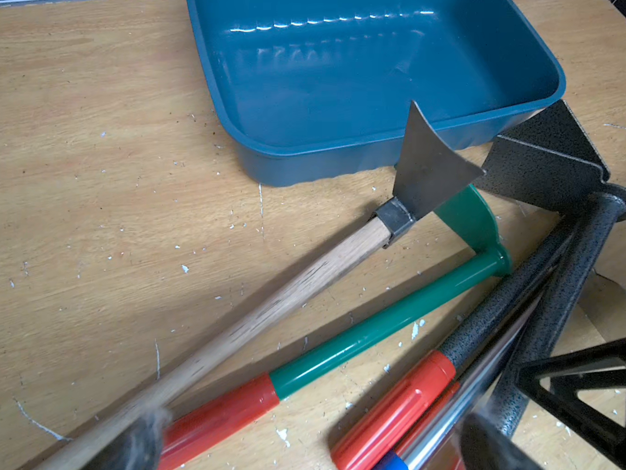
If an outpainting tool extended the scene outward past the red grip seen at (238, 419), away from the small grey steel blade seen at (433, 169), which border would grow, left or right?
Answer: Left
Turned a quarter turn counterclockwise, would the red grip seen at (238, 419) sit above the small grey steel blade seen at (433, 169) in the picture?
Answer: No
